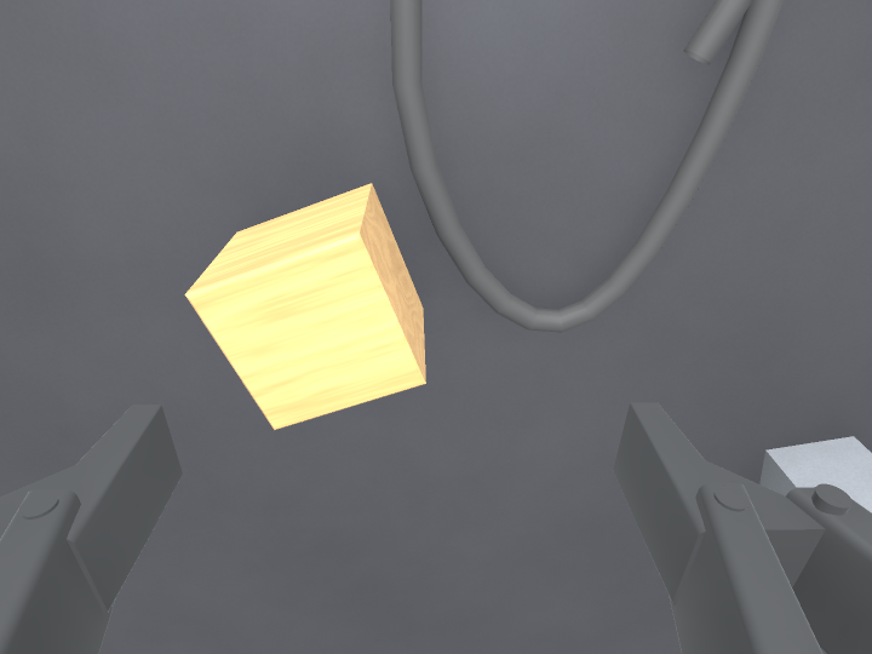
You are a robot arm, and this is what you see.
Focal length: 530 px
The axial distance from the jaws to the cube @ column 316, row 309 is 0.018 meters.
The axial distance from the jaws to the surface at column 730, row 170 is 0.057 meters.
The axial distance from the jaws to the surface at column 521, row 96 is 0.057 meters.
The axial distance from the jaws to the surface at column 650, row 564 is 0.057 meters.
